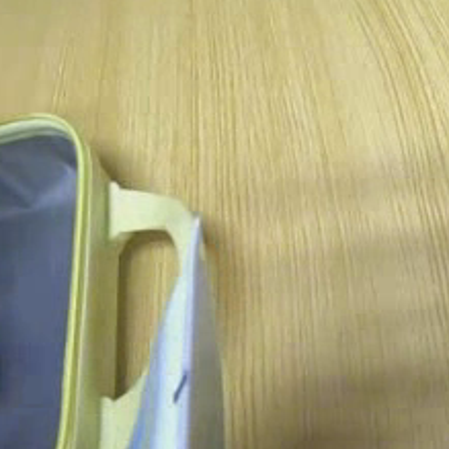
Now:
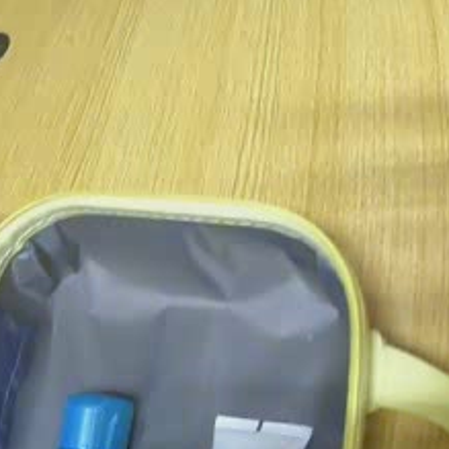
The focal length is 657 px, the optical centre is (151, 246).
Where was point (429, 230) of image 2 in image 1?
[193, 125]
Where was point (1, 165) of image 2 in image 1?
out of view
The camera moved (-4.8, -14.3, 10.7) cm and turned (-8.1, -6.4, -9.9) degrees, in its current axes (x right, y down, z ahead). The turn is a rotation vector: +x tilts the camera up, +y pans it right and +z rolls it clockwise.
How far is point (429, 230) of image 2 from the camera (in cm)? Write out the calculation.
Same point in image 1: (193, 125)
Lens distortion: too large to triangulate
Estimated depth ≈ 33.5 cm
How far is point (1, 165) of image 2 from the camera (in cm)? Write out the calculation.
Same point in image 1: out of view, so can't triangulate
Estimated depth ≈ 49.6 cm
